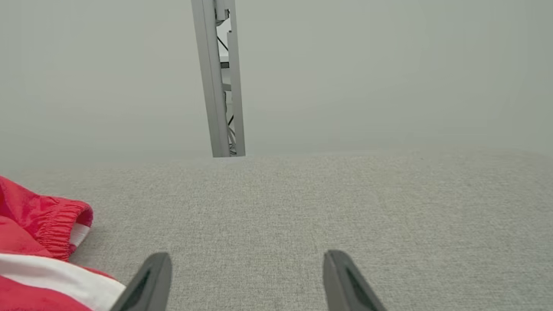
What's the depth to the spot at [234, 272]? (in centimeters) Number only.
24.6
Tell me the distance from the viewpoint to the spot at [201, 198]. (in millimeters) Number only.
345
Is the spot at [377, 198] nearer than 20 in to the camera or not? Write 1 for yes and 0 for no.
1
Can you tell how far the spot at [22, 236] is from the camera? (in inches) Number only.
8.7
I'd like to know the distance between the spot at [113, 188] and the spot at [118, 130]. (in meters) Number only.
0.394
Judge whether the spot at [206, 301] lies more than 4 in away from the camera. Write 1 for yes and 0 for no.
1
